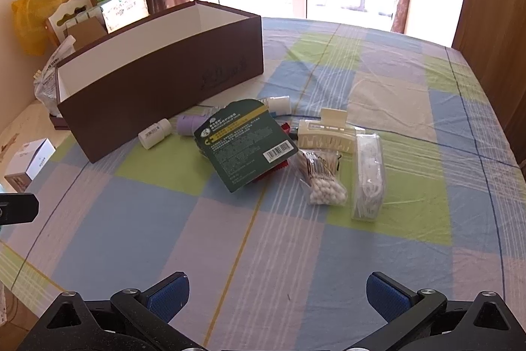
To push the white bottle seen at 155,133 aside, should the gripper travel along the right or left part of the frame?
Left
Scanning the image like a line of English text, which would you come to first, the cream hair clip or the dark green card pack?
The dark green card pack
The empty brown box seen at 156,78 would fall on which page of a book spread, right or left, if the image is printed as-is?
Left
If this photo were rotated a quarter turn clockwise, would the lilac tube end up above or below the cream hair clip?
Above
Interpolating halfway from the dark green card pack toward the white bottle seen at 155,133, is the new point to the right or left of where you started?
Left
